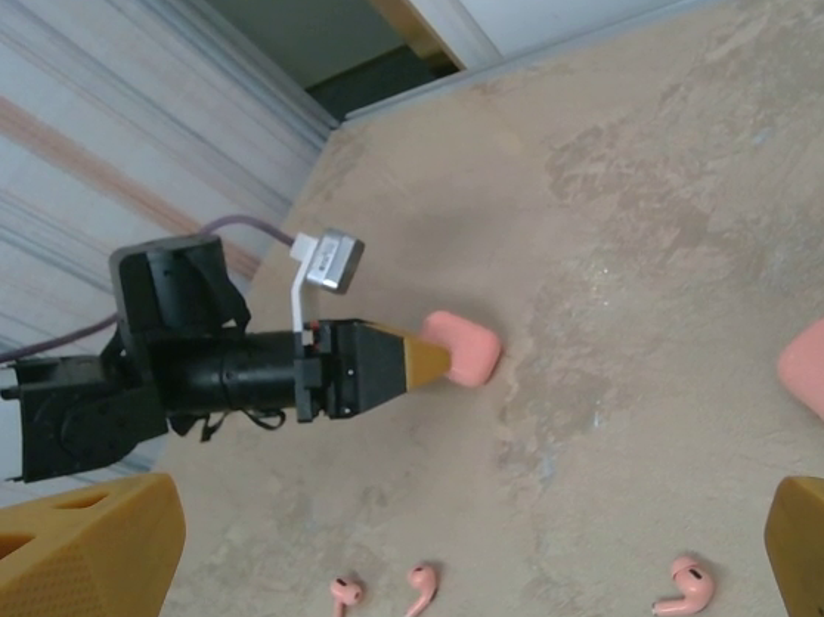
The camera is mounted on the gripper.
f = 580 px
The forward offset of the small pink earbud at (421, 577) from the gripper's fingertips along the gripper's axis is 17.4 centimeters.
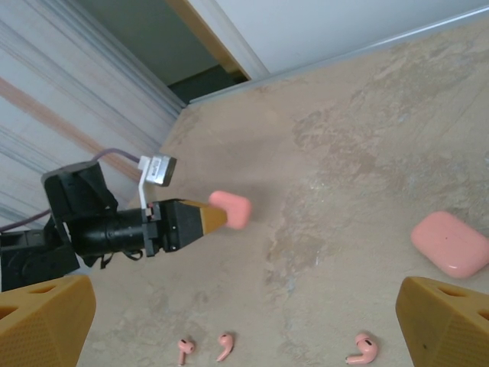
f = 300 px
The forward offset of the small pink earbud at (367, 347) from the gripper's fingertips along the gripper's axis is 10.4 centimeters.
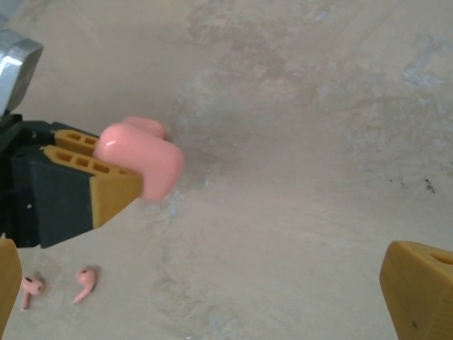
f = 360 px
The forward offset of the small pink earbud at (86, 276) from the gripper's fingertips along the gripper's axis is 17.1 centimeters.
